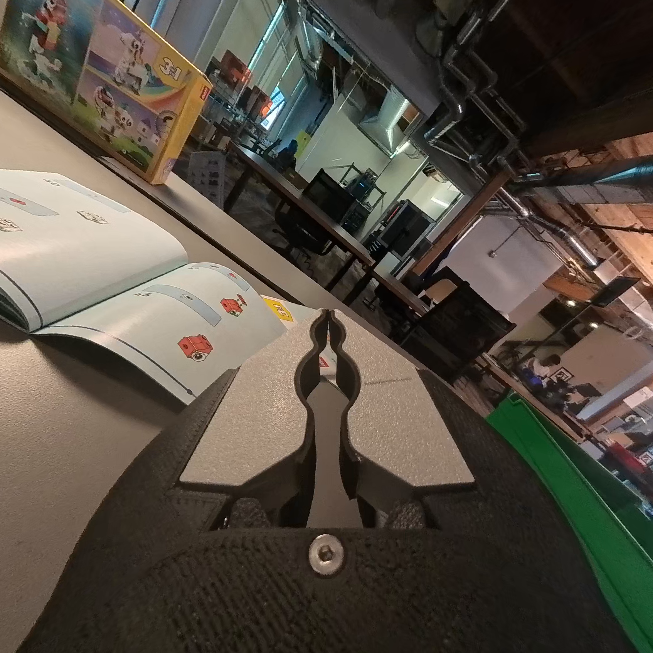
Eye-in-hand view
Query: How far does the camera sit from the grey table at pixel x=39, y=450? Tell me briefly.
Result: 11.7 cm or so.
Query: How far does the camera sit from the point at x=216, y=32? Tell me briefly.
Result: 425.6 cm or so.
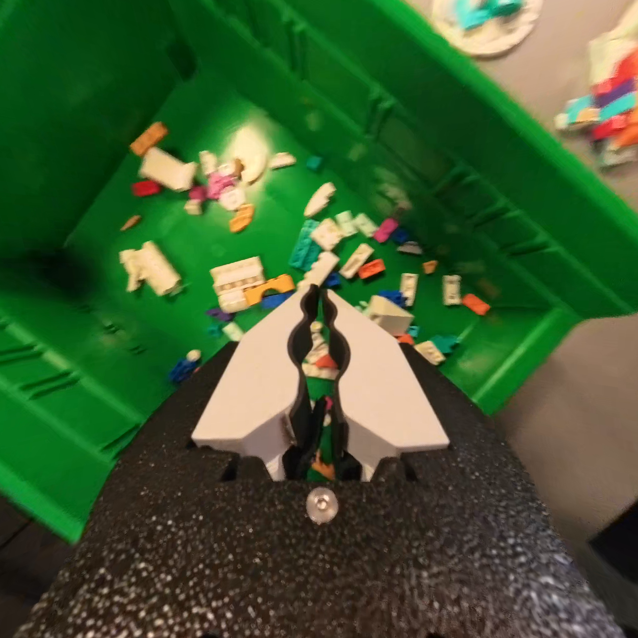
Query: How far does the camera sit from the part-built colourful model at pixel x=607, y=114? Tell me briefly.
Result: 16.6 cm or so.
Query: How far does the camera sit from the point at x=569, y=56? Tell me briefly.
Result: 17.6 cm or so.
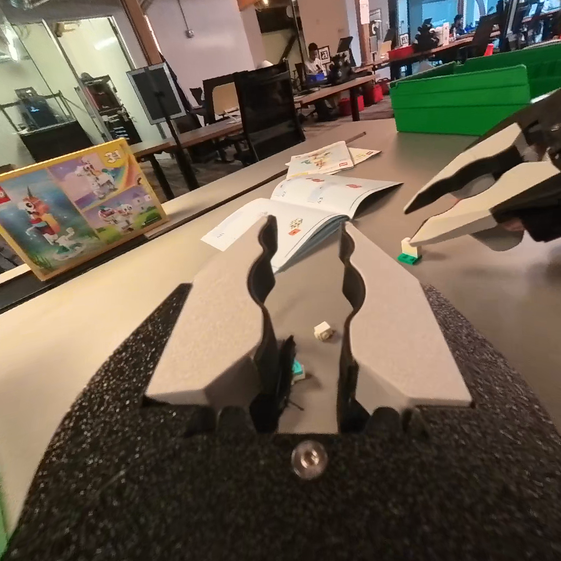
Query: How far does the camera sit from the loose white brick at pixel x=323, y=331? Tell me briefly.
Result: 21.4 cm or so.
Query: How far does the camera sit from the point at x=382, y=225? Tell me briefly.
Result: 32.1 cm or so.
